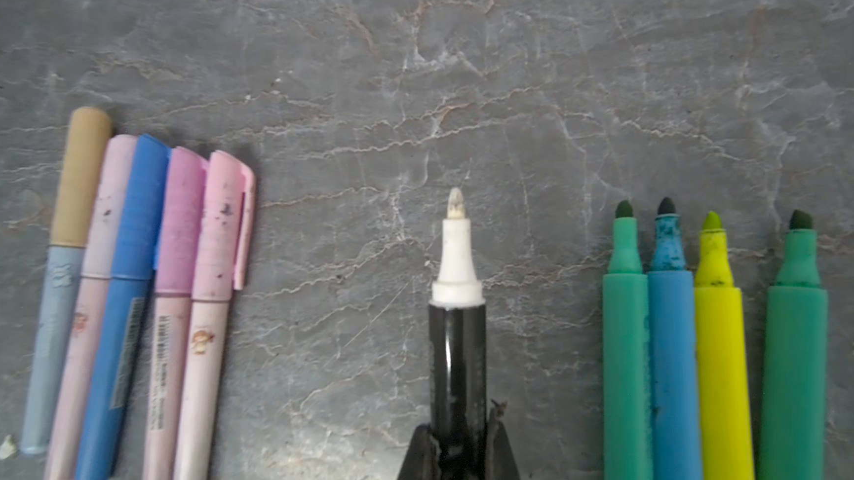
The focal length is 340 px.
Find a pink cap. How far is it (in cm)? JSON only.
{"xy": [186, 165], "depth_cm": 14.0}
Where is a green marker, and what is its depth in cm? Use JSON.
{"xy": [795, 337], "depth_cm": 11.1}
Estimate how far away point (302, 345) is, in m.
0.14
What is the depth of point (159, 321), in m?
0.13
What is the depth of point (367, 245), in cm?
14.0
